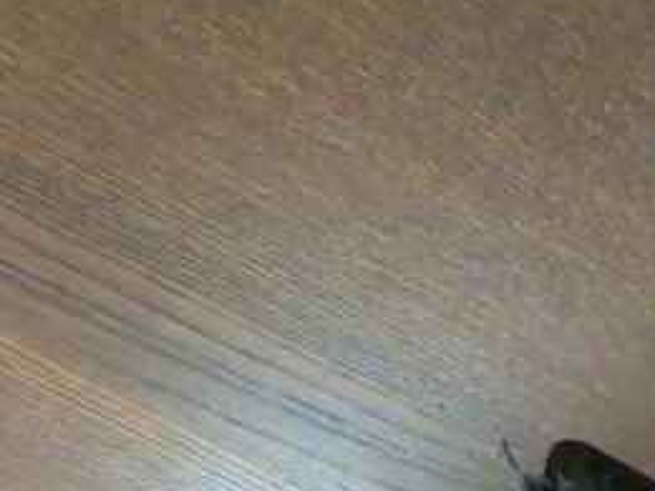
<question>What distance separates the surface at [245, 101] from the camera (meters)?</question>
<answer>Approximately 0.22 m</answer>
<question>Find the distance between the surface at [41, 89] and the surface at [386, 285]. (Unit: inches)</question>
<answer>Approximately 4 in</answer>
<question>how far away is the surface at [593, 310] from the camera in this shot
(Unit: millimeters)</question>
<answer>Approximately 267 mm</answer>
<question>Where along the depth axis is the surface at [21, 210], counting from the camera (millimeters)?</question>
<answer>Approximately 215 mm</answer>
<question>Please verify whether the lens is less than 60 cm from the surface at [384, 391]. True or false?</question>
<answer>True</answer>
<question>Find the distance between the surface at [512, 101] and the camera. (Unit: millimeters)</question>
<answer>Approximately 241 mm</answer>
